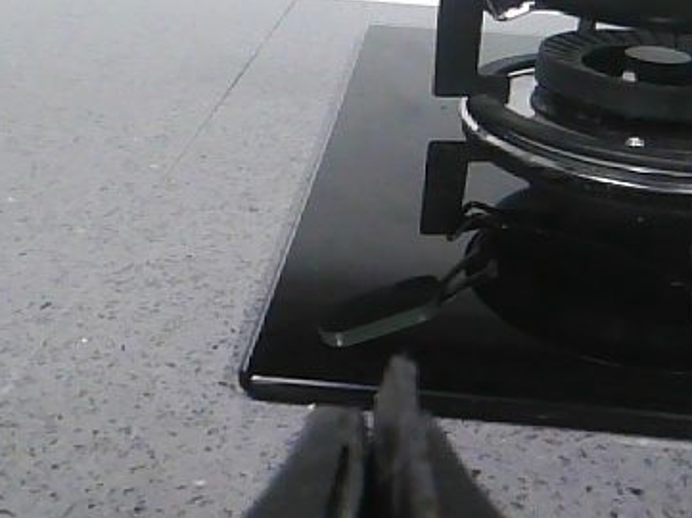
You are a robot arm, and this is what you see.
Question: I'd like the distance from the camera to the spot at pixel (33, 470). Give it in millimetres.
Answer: 222 millimetres

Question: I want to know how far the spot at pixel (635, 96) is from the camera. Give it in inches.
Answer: 15 inches

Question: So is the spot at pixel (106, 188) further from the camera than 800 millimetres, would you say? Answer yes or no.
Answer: no

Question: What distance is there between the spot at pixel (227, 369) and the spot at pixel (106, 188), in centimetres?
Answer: 14 centimetres

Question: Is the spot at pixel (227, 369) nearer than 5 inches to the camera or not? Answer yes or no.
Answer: no

